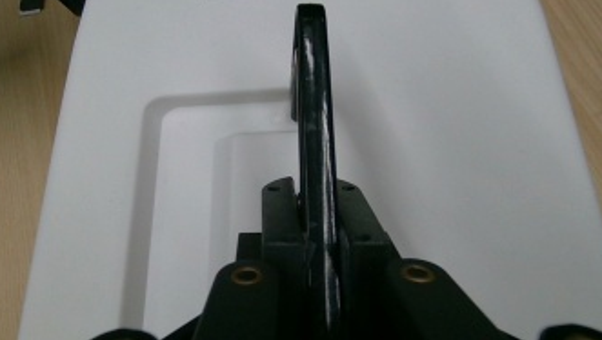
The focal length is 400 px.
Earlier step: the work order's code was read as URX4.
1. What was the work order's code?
It was URX4
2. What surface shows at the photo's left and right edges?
A light wood-look surface
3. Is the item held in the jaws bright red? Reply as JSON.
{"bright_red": false, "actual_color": "black"}
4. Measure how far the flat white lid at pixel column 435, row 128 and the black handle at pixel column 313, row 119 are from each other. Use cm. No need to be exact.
10
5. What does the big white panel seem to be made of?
It seems to be made of plastic.
